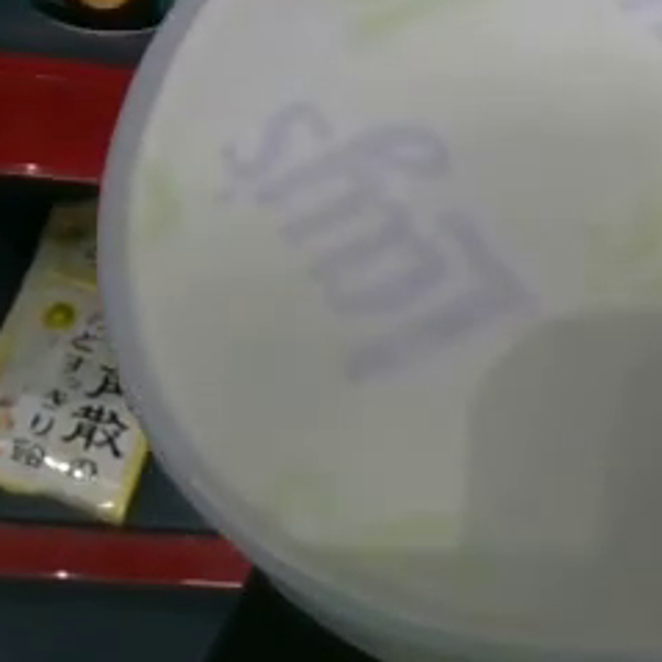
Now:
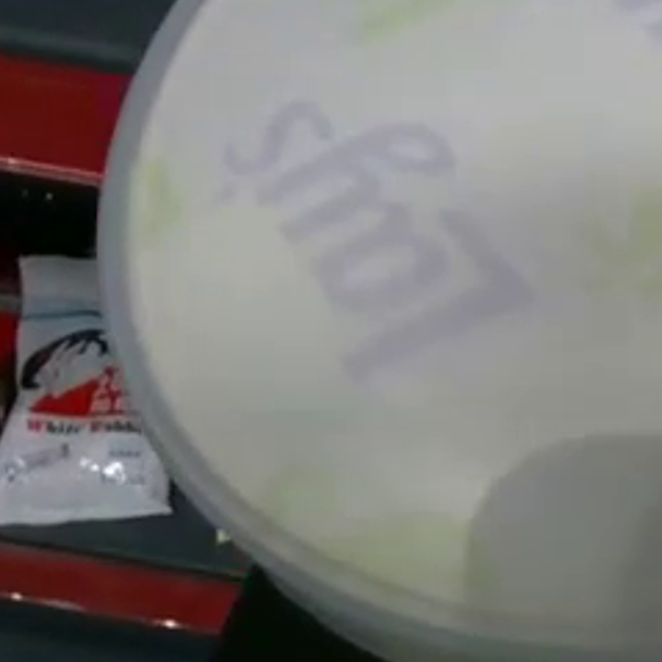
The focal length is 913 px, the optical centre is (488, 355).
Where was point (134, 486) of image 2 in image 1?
out of view
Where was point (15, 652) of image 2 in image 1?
out of view
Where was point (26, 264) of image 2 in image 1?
out of view
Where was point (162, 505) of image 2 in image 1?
out of view
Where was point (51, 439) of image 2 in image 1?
out of view
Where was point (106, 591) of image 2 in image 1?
out of view
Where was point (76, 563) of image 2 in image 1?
out of view
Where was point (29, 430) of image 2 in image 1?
out of view
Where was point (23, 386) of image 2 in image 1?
out of view
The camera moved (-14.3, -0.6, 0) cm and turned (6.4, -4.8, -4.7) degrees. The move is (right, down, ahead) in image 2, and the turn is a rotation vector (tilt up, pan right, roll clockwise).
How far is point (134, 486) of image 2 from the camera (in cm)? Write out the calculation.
Same point in image 1: out of view, so can't triangulate
Estimated depth ≈ 65.3 cm
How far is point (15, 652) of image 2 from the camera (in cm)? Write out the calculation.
Same point in image 1: out of view, so can't triangulate
Estimated depth ≈ 98.0 cm
